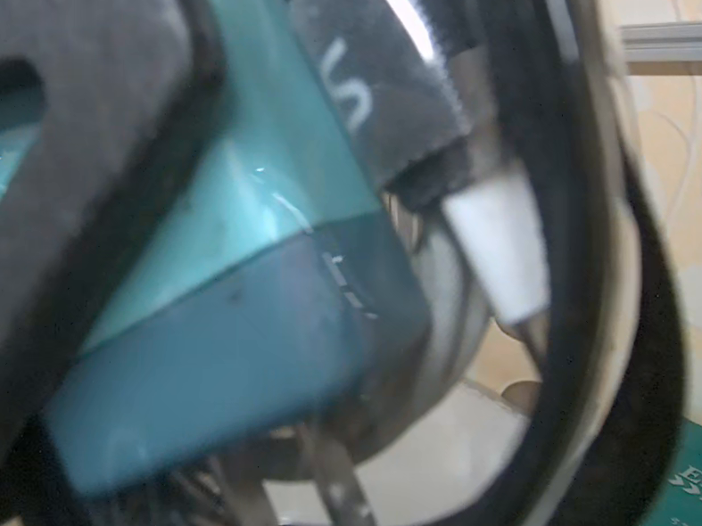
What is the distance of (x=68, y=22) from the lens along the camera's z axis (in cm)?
4.8

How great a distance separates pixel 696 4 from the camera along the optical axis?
0.57 m

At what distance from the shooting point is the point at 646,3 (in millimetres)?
600

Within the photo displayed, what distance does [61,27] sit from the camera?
0.158 feet

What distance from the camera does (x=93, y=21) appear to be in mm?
47

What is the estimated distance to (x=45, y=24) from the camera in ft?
0.16
